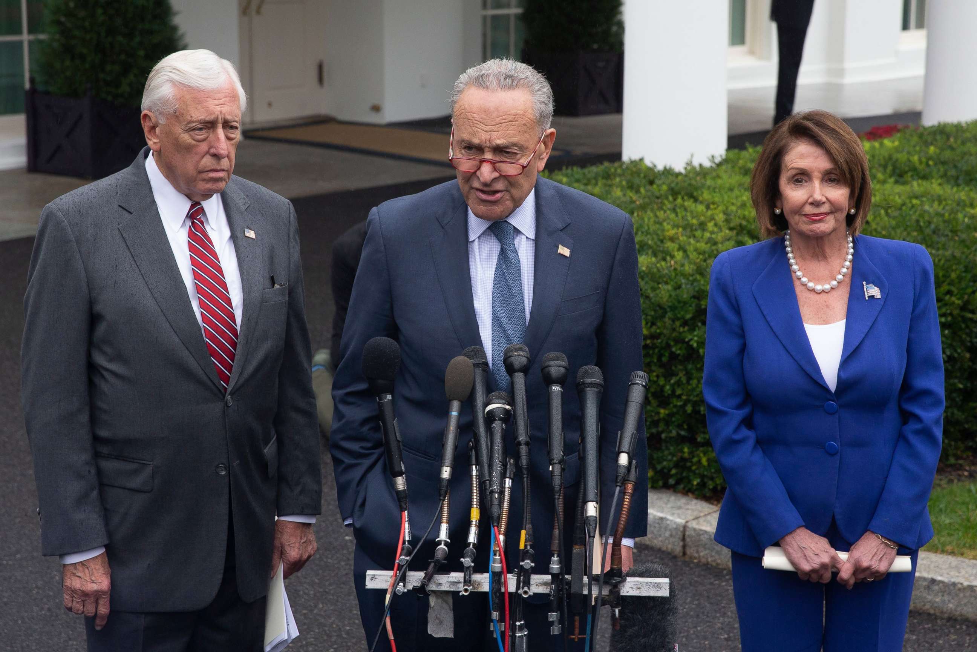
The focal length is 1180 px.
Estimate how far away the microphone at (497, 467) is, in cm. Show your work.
Edges: (504, 391), (491, 524)
True size across the view ≈ 25.2 cm
Apparent size = √((504 - 491)² + (524 - 391)²) = 134 px
Depth = focal length · true size / apparent size = 1180 · 25.2 / 134 = 221.9 cm
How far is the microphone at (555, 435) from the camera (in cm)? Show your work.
Edges: (554, 351), (554, 497)
True size across the view ≈ 28.1 cm
Apparent size = 497 - 351 = 146 px
Depth = focal length · true size / apparent size = 1180 · 28.1 / 146 = 227.1 cm
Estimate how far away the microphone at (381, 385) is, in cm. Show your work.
Edges: (392, 340), (400, 511)
True size across the view ≈ 34.8 cm
Apparent size = √((400 - 392)² + (511 - 340)²) = 171 px
Depth = focal length · true size / apparent size = 1180 · 34.8 / 171 = 240.1 cm
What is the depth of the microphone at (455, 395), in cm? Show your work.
Edges: (451, 360), (444, 498)
True size across the view ≈ 27.0 cm
Apparent size = √((451 - 444)² + (498 - 360)²) = 138 px
Depth = focal length · true size / apparent size = 1180 · 27.0 / 138 = 230.9 cm
